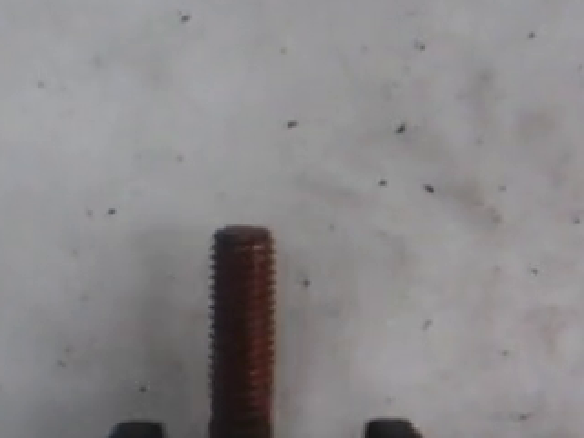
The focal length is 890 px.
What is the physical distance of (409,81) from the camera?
14.3 cm

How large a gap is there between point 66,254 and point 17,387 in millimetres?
22

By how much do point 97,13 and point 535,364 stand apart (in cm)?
9.1

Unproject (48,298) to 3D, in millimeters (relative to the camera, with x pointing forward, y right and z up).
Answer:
(136, -37, -12)

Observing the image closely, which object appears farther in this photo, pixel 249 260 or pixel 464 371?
pixel 464 371

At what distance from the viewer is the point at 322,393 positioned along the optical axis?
0.145 meters

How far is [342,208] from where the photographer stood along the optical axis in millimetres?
143

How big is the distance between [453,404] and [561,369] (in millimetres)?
20

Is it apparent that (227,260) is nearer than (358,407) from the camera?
Yes

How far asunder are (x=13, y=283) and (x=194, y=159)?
33mm

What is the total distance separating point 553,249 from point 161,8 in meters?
0.075

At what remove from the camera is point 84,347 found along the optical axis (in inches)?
5.42

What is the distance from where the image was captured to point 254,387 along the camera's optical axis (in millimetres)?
126

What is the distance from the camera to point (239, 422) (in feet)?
0.413

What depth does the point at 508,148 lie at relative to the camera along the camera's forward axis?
147 mm

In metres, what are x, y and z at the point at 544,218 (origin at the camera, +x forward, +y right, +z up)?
(0.150, 0.042, 0.000)

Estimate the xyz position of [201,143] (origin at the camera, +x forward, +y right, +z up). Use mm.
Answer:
(138, -14, 12)

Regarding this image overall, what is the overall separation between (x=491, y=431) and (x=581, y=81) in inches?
2.36

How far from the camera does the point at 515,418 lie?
0.498 ft

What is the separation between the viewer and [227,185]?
13.9cm
